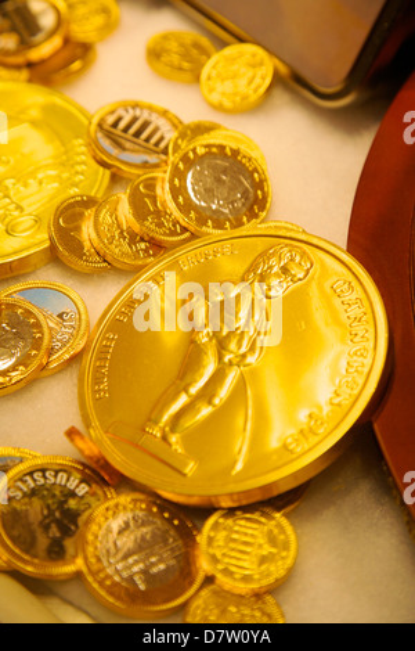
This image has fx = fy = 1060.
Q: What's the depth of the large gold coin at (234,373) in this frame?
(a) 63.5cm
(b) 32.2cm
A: (b)
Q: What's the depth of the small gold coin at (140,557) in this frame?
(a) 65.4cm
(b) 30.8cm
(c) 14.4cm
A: (b)
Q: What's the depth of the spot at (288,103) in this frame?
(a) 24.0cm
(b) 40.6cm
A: (b)
